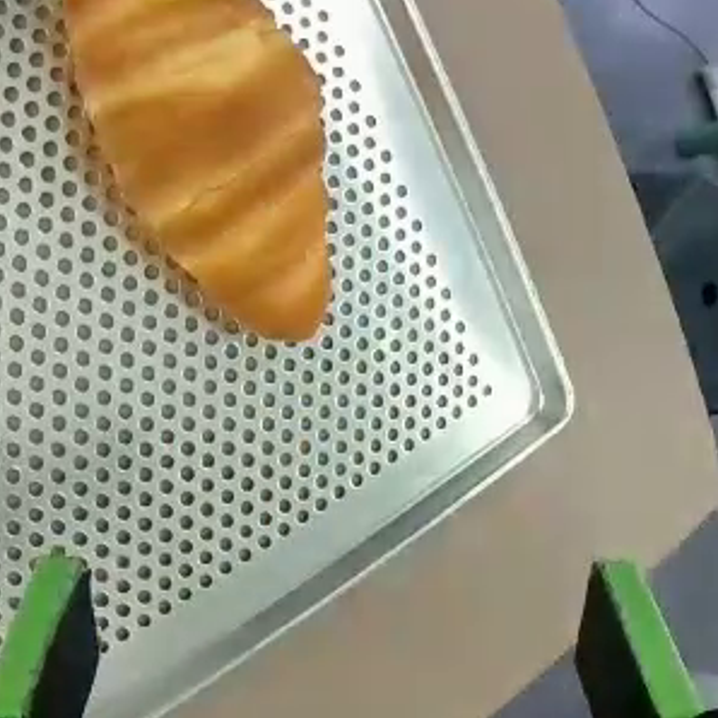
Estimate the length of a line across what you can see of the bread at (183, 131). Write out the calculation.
Physical span ≈ 6.0 cm
Endpoints: (112, 167), (308, 69)
Apparent span = √((308 − 112)² + (167 − 69)²) = 219 px
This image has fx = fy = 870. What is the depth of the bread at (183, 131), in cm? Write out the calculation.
Distance = focal length × physical span ÷ apparent span = 870 × 6.0 ÷ 219 = 23.8 cm
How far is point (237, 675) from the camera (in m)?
0.291
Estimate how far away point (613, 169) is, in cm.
35.6
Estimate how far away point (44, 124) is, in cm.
24.4
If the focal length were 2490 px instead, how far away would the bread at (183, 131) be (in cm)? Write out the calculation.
Distance = focal length × physical span ÷ apparent span = 2490 × 6.0 ÷ 219 = 68.2 cm
